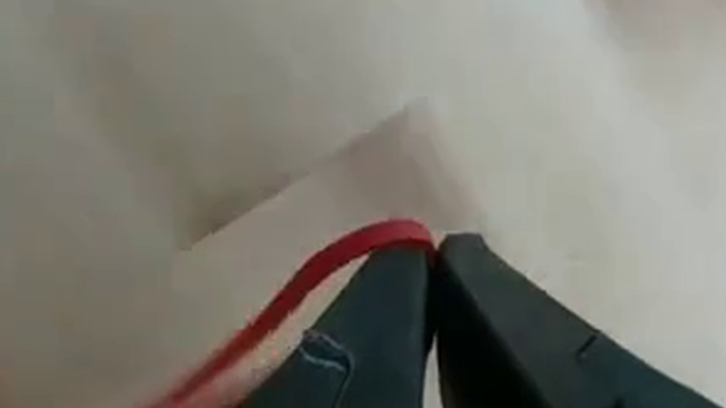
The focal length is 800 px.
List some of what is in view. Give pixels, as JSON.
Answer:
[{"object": "red rubber band", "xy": [289, 298]}]

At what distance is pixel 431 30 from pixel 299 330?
56 millimetres

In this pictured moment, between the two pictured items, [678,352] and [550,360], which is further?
[678,352]

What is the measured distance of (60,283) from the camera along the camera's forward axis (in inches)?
4.59

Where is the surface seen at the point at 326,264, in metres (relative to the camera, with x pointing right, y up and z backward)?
(-0.006, -0.010, -0.131)

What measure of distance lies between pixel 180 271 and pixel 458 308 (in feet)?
0.172

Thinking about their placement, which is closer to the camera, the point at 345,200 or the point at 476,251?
the point at 476,251

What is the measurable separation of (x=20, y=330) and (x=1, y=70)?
0.121 ft

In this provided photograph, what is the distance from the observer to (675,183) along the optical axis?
0.536ft

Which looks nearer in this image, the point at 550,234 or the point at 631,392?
the point at 631,392

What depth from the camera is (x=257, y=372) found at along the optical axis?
0.412 feet

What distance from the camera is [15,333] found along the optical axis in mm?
114

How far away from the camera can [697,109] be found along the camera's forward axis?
16.5 centimetres

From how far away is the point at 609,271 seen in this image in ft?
0.514

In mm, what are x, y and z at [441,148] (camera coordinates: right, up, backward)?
(14, 10, -141)

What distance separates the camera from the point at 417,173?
0.139m

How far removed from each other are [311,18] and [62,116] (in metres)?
0.042

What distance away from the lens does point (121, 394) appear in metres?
0.121
